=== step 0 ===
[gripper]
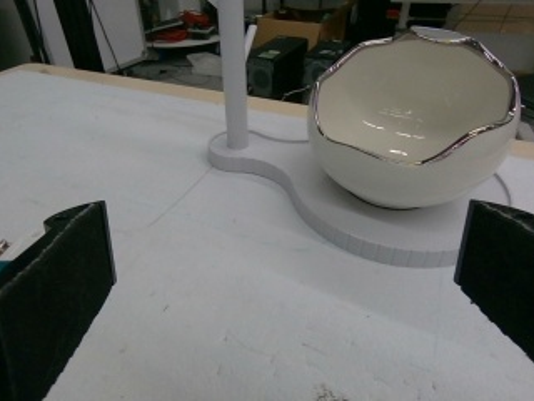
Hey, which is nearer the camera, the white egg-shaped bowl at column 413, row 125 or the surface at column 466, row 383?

surface at column 466, row 383

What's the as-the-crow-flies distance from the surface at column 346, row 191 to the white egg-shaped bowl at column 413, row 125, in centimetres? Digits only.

8

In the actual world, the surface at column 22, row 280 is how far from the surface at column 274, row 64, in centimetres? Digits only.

156

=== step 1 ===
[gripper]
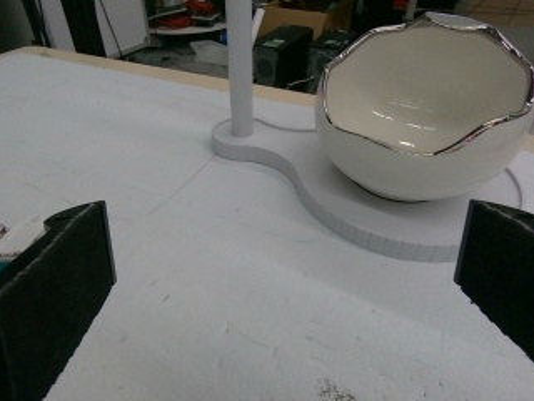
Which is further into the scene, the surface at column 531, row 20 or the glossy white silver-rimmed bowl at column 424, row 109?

surface at column 531, row 20

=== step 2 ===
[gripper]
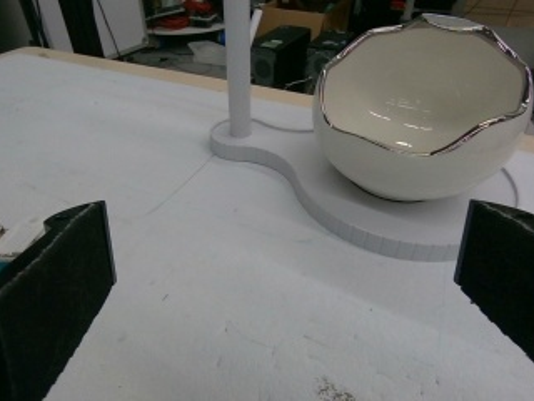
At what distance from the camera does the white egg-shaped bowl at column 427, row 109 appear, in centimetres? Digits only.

29

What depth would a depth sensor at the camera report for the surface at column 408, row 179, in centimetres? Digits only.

22

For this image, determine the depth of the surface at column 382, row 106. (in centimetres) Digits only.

29

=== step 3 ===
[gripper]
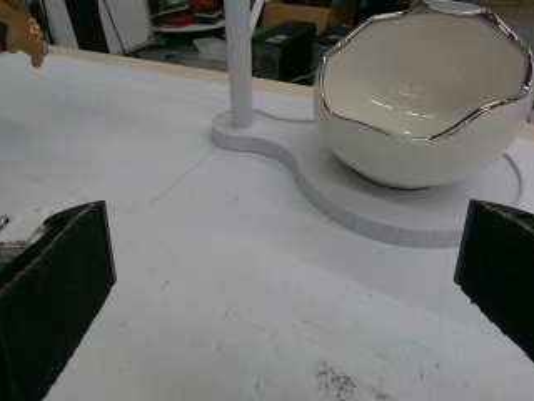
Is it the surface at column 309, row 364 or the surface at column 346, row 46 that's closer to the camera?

surface at column 309, row 364

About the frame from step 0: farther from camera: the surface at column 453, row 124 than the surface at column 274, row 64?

No.

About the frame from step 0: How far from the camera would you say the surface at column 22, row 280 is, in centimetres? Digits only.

6

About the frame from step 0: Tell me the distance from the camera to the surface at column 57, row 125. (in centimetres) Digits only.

41

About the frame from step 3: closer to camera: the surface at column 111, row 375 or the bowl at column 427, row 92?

surface at column 111, row 375

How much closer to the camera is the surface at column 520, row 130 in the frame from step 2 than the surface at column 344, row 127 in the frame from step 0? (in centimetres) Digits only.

7

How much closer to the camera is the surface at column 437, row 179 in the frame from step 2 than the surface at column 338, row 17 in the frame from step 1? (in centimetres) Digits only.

205

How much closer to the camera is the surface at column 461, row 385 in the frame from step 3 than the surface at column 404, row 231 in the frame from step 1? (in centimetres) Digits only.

7

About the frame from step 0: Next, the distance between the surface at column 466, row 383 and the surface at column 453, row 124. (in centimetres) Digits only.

18

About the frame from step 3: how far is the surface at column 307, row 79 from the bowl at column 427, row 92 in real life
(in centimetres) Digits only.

143

